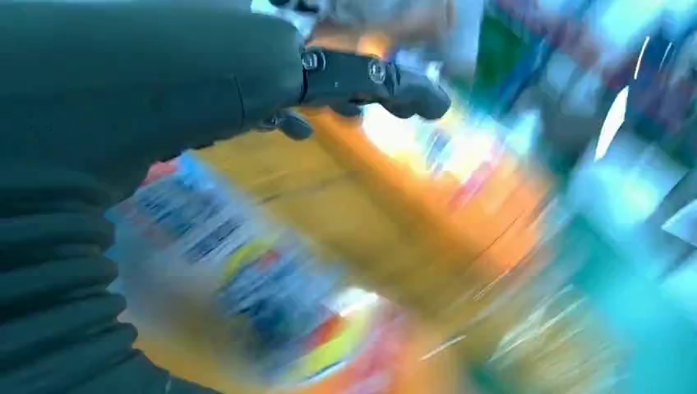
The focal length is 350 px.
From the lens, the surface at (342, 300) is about 17 cm away.
